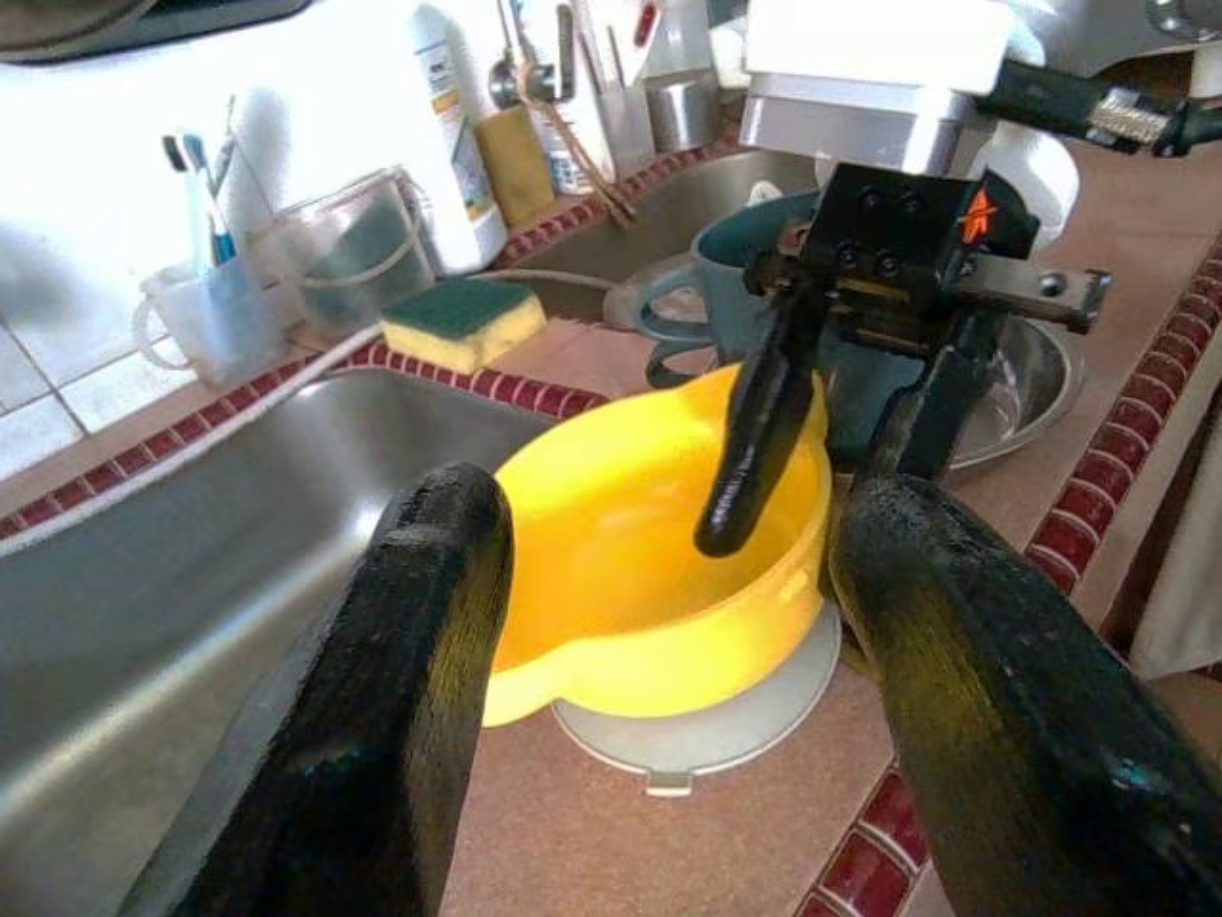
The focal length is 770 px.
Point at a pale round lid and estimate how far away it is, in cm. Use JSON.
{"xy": [669, 734], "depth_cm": 22.3}
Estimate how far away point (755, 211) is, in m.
0.315
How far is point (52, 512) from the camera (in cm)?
45.7
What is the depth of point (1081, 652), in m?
0.064
